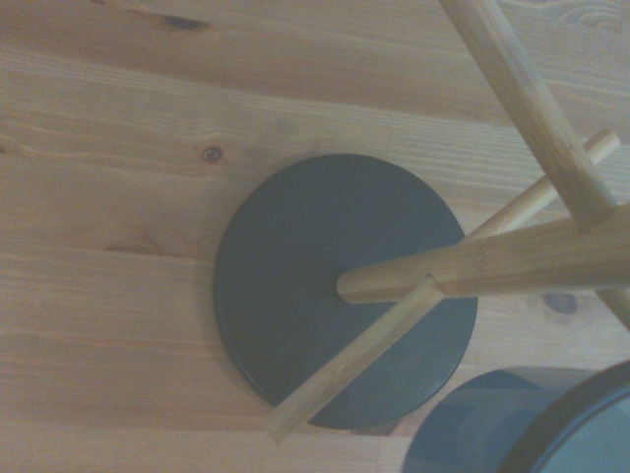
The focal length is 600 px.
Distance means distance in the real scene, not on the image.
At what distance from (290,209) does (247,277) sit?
45 mm

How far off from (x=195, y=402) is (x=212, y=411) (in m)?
0.010

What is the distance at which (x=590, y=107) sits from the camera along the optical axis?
15.88 inches

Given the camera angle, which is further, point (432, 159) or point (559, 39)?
point (559, 39)

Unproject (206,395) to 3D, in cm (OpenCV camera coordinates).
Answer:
(-5.9, 8.6, 32.4)

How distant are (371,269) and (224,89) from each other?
0.472 feet

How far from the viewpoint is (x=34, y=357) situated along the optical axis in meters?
0.308

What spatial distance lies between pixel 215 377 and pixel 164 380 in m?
0.026

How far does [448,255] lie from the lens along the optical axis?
0.673 ft

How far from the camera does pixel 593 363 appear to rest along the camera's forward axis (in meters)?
0.380

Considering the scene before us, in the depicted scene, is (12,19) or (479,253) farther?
(12,19)

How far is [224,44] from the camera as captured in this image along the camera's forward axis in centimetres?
35.2

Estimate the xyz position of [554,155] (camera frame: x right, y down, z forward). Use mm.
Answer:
(59, -20, 149)

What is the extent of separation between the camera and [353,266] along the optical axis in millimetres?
334

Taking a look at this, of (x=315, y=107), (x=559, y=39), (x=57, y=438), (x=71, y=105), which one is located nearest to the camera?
(x=57, y=438)

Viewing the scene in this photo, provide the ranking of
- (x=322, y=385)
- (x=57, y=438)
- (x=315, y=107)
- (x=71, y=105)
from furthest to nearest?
(x=315, y=107) → (x=71, y=105) → (x=57, y=438) → (x=322, y=385)

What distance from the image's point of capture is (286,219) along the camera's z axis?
330 mm

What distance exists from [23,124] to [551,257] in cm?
28.1

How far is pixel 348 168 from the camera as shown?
343mm

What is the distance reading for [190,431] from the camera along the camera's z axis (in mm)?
320

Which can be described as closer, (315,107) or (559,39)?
(315,107)

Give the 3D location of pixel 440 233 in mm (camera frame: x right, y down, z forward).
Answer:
(73, -2, 351)

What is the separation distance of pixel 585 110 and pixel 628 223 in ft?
0.989
